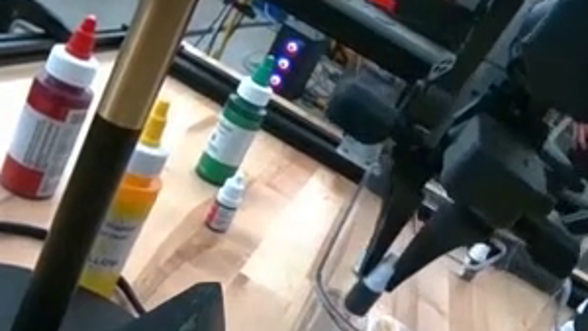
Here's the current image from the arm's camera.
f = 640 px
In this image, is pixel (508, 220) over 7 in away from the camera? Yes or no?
Yes.
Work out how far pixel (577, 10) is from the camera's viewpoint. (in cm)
Looks like 28.9 cm.
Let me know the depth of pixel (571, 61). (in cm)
Looks like 29.4 cm.
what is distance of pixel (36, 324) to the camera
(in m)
It's roughly 0.225 m from the lens.
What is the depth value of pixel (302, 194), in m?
I'd estimate 0.660 m.
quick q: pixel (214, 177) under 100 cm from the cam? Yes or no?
Yes.
